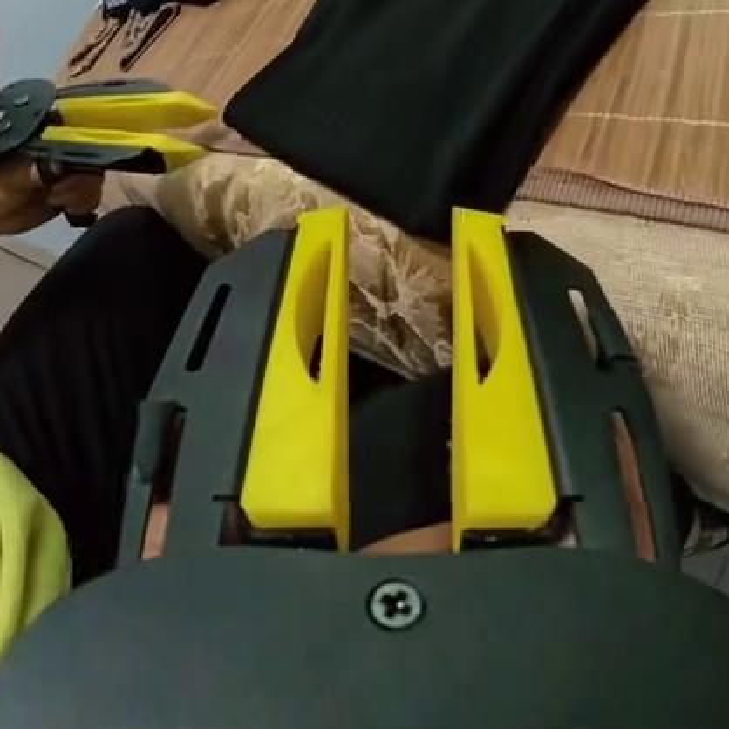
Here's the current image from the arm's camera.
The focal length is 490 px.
From the viewpoint of this photo, point (726, 245) is 127mm away.
From the lens, point (276, 459) is about 73mm away.
The actual distance between point (726, 245) and point (292, 121) is close to 244mm.
Depth-wise, of point (698, 318) and point (220, 206), the nearer is point (698, 318).
Comparing point (459, 23) and point (721, 490), the smaller distance from the camera belongs to point (721, 490).
The camera's distance to point (292, 121) comes out to 269mm.
The straight-line distance between point (276, 459) and point (698, 318) is 136mm.
